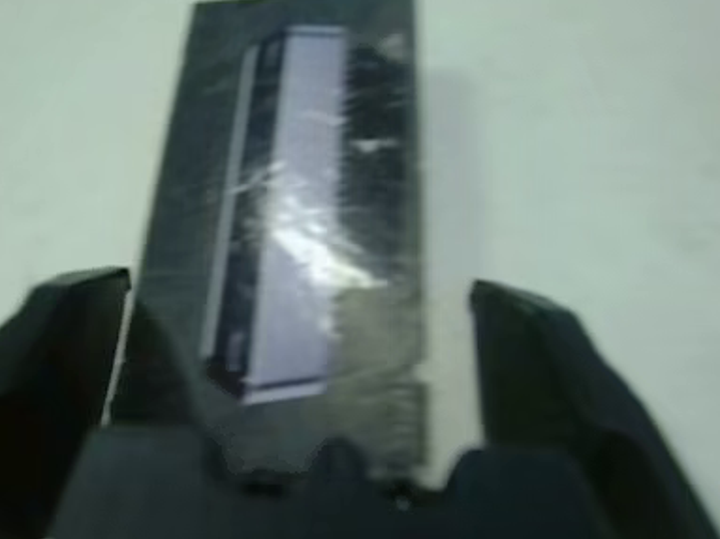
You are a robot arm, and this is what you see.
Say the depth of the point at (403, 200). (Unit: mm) 105 mm
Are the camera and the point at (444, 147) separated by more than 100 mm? yes
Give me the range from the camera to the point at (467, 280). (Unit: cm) 12.6 cm
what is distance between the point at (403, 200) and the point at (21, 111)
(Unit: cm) 12.8 cm
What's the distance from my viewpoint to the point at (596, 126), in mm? 145 mm
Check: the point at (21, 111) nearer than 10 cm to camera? no
